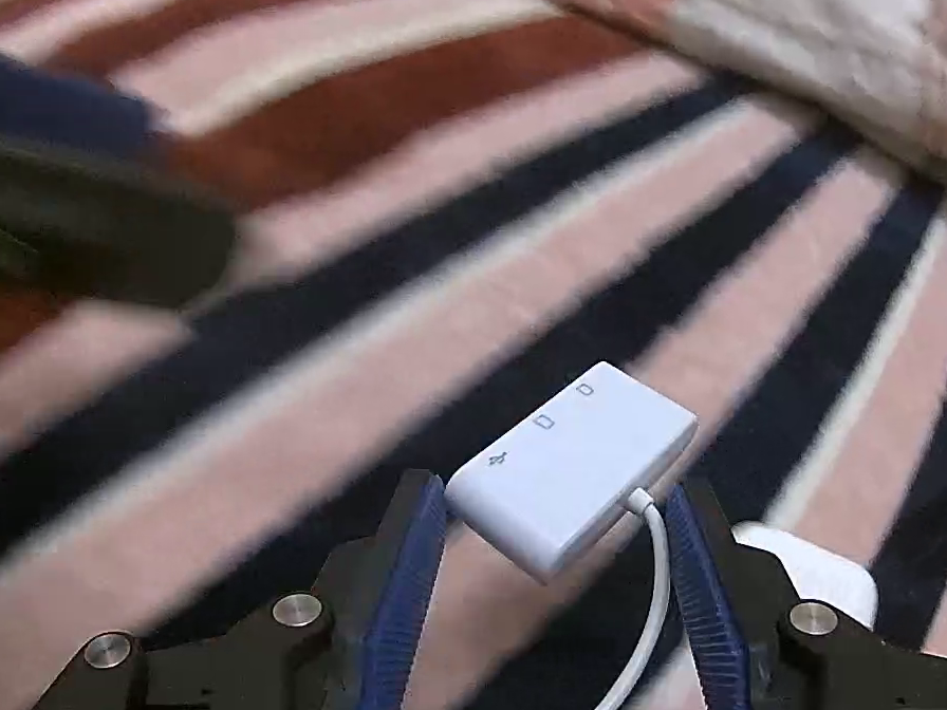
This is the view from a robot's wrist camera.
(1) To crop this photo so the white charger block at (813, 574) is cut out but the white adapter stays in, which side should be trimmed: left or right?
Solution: right
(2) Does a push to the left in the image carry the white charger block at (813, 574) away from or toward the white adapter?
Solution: toward
